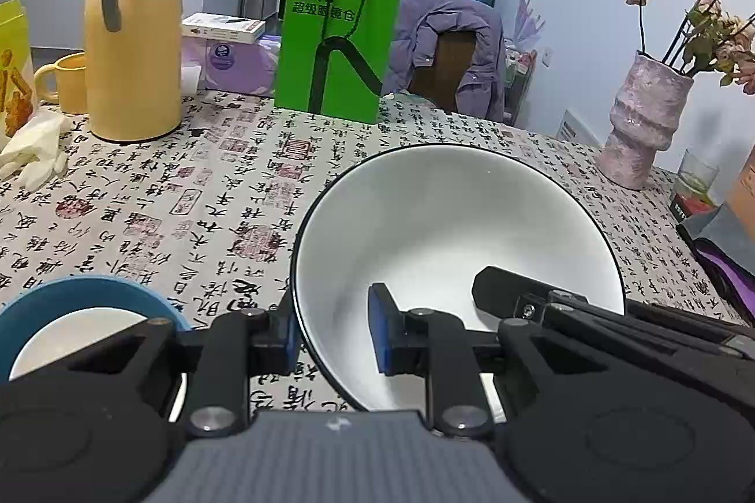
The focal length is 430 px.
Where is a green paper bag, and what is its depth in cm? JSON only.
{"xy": [337, 33], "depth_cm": 64.6}
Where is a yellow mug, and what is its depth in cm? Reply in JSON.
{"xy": [66, 82], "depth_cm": 56.9}
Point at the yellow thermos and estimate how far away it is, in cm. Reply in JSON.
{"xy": [135, 27], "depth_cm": 46.6}
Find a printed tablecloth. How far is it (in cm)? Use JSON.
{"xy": [204, 200], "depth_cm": 46.7}
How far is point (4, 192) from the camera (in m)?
0.404
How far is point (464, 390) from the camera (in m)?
0.067
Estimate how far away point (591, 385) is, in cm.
6.1
